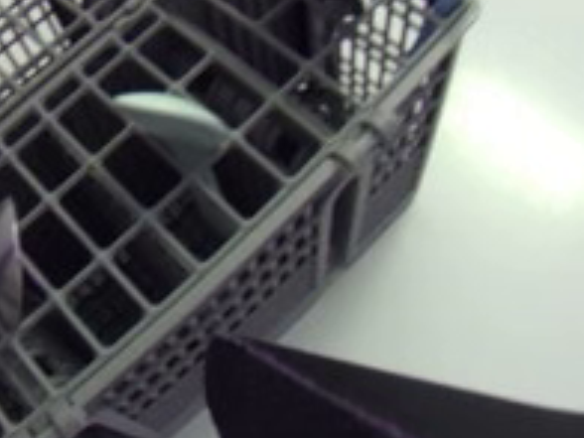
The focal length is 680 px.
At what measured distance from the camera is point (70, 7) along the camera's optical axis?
0.183 m

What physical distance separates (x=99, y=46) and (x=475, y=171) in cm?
17.9

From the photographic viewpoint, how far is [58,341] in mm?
149

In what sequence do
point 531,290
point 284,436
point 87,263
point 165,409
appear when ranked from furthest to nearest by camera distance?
point 531,290
point 165,409
point 87,263
point 284,436

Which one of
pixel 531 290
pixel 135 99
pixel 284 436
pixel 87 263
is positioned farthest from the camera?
pixel 531 290

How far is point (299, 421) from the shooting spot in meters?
0.080

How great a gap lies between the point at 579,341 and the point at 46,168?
219 mm

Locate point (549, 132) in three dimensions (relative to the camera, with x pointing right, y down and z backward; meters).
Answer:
(0.122, -0.037, -0.298)

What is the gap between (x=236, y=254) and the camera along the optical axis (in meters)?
0.153

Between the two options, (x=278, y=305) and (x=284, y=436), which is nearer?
(x=284, y=436)

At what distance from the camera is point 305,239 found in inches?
7.85

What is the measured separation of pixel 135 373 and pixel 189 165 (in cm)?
5.5

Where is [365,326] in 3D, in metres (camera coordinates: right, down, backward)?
(0.030, 0.042, -0.268)

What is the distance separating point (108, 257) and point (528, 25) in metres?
0.259

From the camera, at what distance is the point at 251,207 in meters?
0.167

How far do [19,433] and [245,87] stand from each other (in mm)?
101

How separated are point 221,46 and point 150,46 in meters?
0.021

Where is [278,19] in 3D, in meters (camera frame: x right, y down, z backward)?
(-0.002, -0.054, -0.180)

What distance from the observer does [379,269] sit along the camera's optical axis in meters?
0.276

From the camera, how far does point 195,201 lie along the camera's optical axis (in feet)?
0.529

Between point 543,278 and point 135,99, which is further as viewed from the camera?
point 543,278

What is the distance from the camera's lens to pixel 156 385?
7.26 inches

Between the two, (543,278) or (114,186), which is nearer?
(114,186)
